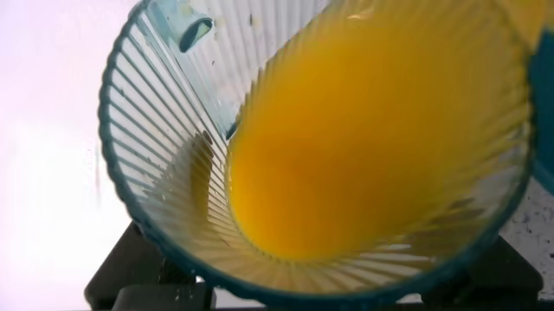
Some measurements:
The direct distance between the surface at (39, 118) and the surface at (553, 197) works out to 40.3 cm.
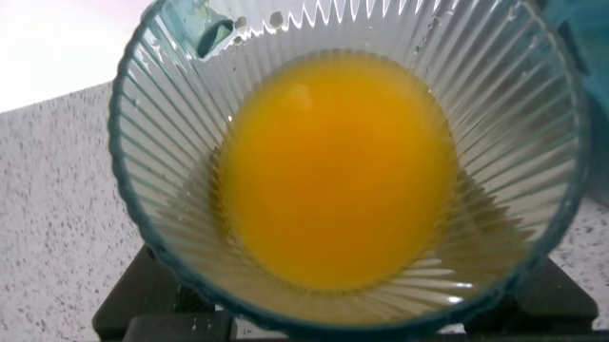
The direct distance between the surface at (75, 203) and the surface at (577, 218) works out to 37.3 cm.
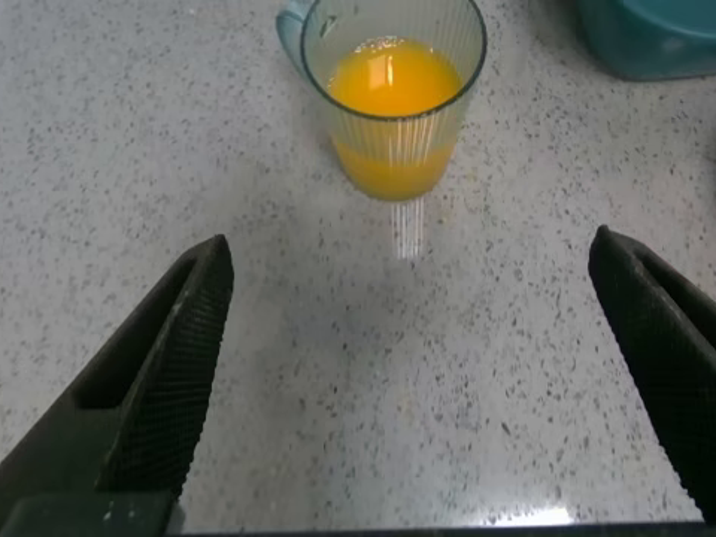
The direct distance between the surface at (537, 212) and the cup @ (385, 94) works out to 12.3 cm.
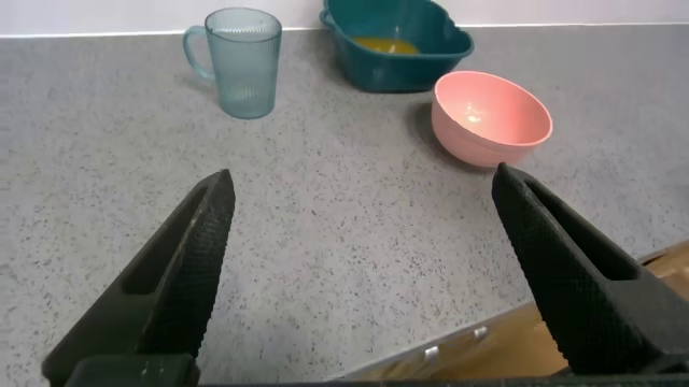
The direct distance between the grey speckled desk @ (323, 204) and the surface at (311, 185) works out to 3.0 cm.
